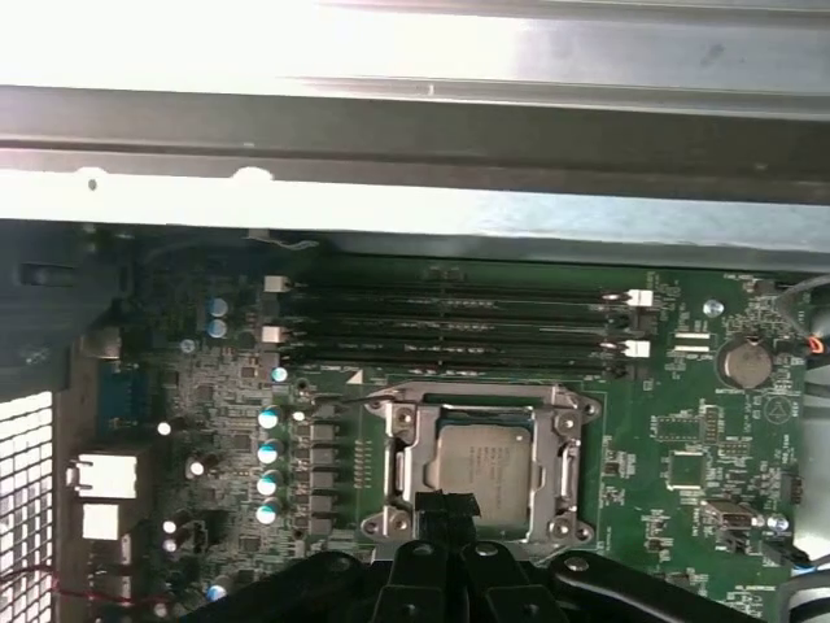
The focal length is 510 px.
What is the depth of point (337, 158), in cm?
7.4
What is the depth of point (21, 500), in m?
0.176
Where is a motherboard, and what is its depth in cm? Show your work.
Position in the image: (612, 408)
Endpoints: (152, 430), (798, 435)
Span in pixels = √((798 − 152)² + (435 − 430)²) = 646 px
Actual span ≈ 28.9 cm
Distance from the camera = focal length × actual span ÷ span in pixels = 510 × 28.9 ÷ 646 = 22.8 cm
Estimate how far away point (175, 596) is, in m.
0.223
